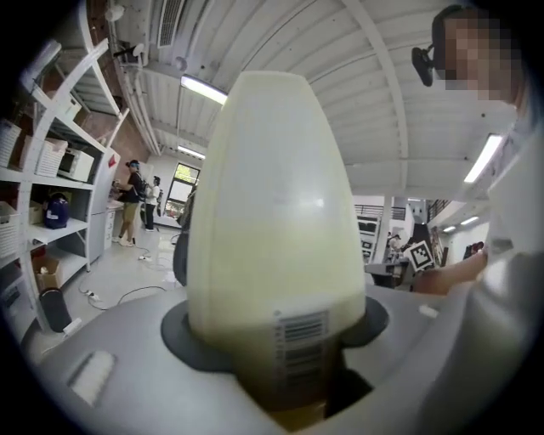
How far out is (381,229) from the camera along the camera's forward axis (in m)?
2.934

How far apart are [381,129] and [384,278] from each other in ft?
7.770

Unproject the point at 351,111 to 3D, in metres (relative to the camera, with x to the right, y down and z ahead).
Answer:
(1.098, -1.492, 1.389)

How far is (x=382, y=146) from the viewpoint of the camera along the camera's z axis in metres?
1.778

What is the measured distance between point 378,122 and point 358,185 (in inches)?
101.45

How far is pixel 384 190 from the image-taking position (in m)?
3.024

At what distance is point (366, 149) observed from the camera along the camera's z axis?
204.0 cm

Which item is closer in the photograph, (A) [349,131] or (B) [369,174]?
(A) [349,131]

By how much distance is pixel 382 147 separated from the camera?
178.9 cm

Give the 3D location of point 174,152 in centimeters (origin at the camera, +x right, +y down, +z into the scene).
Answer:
(-382.8, -236.5, 384.3)

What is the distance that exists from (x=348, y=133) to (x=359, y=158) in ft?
2.615

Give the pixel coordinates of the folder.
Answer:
[276, 213]

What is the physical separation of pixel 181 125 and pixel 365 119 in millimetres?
3957

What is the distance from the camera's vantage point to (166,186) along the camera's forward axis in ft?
12.757

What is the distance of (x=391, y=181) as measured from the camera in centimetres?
268.2

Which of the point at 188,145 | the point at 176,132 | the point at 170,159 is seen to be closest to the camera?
the point at 176,132

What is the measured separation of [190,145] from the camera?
10.398ft

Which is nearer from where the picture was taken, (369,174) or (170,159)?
(369,174)
